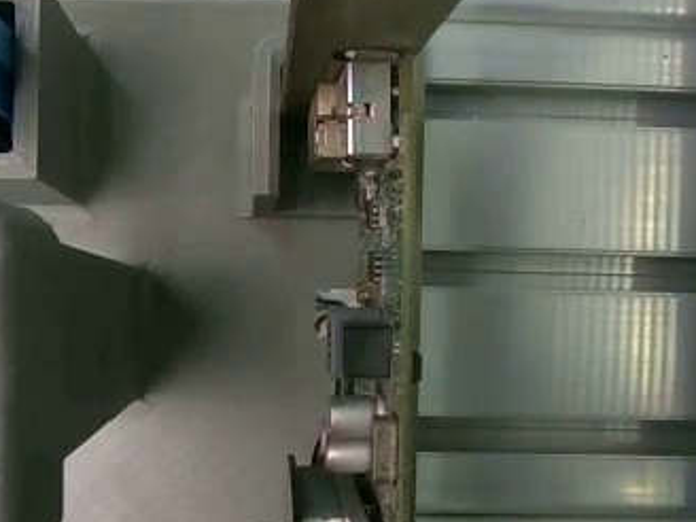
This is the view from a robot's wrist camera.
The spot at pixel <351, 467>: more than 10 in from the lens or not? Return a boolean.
False
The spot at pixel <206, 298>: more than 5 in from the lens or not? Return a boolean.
True
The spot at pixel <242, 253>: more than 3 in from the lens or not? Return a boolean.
True
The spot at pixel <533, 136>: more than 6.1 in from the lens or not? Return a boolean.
True
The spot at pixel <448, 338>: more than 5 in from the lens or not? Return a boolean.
True
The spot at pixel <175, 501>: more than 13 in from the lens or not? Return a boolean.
False
